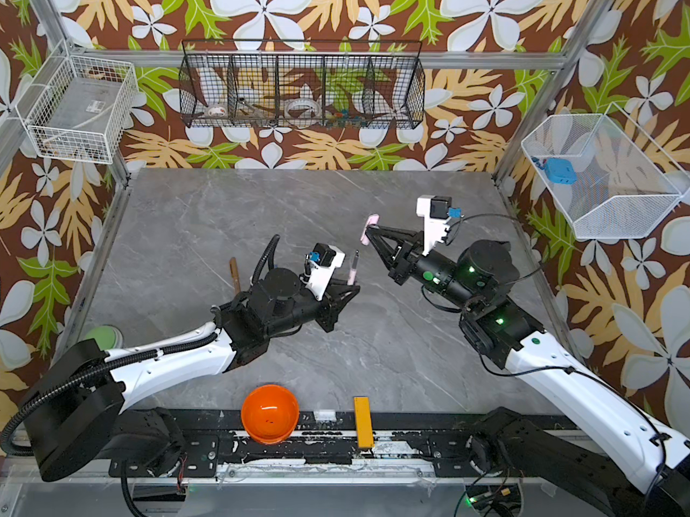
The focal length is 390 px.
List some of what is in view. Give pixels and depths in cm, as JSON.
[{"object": "black wire basket", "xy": [233, 83], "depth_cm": 98.4}, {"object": "blue object in basket", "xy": [558, 170], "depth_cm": 86.9}, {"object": "yellow block", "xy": [362, 412], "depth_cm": 79.9}, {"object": "black base rail", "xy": [319, 441], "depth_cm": 77.7}, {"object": "orange bowl", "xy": [269, 413], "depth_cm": 78.8}]
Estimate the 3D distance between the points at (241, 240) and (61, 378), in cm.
65.7
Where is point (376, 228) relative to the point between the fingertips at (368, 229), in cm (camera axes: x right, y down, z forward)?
1.3, -0.3, -0.5
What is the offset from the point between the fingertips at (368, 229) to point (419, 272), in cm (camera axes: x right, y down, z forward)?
6.8, 6.6, -6.3
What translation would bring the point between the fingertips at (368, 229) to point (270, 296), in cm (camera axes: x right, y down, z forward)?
-16.6, 9.4, -11.0
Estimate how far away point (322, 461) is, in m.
0.76
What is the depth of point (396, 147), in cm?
119.2
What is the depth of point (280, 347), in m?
0.89
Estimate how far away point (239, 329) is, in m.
0.61
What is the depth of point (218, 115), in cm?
97.4
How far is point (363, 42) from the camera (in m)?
0.93
